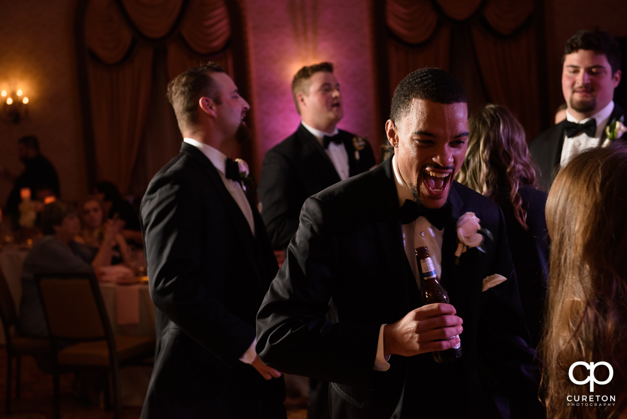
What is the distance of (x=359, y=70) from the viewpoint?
7.29 meters

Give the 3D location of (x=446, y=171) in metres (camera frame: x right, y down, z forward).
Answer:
(0.32, -0.09, 1.36)

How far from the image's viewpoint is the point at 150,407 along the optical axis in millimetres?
2039

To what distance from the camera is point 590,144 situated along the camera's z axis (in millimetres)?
3105

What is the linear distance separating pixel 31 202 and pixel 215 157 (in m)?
4.79

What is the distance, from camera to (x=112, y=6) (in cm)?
757

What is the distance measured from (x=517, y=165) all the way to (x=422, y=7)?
18.8 feet

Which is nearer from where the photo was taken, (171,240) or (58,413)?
(171,240)

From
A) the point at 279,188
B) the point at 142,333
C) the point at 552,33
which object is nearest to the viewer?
the point at 279,188

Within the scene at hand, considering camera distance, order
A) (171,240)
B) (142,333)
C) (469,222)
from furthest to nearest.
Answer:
(142,333) → (171,240) → (469,222)

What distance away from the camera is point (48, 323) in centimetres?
367

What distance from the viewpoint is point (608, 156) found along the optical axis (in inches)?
47.5

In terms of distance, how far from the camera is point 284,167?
3.30 meters

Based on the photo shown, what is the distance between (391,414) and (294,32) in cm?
651

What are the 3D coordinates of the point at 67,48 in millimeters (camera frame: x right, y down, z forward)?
(-3306, -2164, 7664)

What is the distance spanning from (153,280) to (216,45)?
6.03 m

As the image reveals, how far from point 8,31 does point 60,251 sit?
515 cm

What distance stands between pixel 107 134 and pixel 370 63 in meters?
3.71

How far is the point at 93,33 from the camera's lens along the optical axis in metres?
7.62

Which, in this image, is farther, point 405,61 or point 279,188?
point 405,61

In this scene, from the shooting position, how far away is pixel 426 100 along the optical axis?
135cm

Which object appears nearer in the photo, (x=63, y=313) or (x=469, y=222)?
(x=469, y=222)

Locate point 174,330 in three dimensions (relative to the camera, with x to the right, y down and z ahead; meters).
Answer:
(-0.51, 0.45, 2.11)
